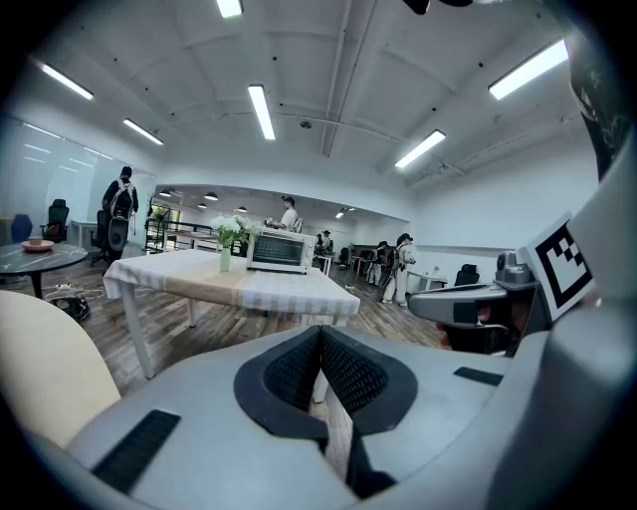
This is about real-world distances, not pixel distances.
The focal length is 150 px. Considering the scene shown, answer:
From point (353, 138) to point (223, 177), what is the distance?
12.115ft

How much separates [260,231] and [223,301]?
1.611 ft

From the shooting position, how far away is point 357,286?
4473mm

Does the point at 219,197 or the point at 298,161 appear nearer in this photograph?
the point at 298,161

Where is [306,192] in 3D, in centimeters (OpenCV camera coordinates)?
(-36.7, -169.3, 400.2)

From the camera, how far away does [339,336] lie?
88mm

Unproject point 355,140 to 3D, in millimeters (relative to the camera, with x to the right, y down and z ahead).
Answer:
(916, -2825, 3200)

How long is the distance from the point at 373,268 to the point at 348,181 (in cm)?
304.0

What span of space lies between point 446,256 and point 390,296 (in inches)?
69.30

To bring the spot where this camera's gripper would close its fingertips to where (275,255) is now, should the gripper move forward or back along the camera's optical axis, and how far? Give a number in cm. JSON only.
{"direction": "forward", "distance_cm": 89.5}

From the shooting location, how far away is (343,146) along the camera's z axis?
350.0cm

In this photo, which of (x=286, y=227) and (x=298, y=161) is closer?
(x=286, y=227)

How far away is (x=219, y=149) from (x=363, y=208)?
15.280 feet

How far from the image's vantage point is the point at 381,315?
261.8 centimetres

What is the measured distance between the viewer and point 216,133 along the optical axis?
10.412 ft

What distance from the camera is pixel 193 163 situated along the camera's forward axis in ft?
11.095

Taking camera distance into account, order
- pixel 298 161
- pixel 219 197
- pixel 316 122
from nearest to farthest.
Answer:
1. pixel 316 122
2. pixel 298 161
3. pixel 219 197

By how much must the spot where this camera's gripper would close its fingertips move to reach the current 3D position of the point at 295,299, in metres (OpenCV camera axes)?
(-0.116, 0.151, 0.539)

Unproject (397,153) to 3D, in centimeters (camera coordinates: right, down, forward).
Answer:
(203.7, -259.5, 323.3)

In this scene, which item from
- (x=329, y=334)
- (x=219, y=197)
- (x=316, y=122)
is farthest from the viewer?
(x=219, y=197)

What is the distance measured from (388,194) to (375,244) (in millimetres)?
1979

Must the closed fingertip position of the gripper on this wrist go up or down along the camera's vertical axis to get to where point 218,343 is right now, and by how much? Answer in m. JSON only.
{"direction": "down", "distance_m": 0.816}

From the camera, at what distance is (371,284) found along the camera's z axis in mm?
5088

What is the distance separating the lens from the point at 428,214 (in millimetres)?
3824

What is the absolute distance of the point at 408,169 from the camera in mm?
3671

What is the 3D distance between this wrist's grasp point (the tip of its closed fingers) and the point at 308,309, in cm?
59.8

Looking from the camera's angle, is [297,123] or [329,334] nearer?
[329,334]
